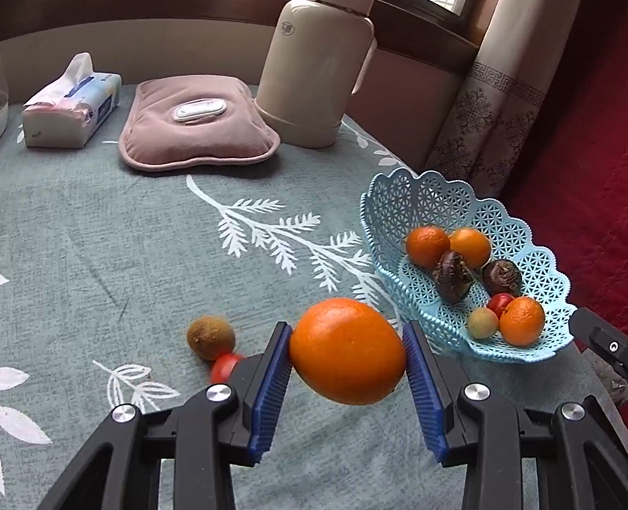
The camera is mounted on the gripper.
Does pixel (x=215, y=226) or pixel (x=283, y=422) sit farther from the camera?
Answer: pixel (x=215, y=226)
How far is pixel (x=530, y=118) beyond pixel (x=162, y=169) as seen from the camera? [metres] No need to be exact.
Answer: roughly 0.49 metres
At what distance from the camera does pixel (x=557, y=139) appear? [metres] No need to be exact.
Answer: roughly 0.79 metres
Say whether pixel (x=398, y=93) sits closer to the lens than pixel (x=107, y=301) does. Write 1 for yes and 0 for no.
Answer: 0
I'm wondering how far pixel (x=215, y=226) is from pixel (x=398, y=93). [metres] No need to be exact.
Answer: roughly 0.72 metres
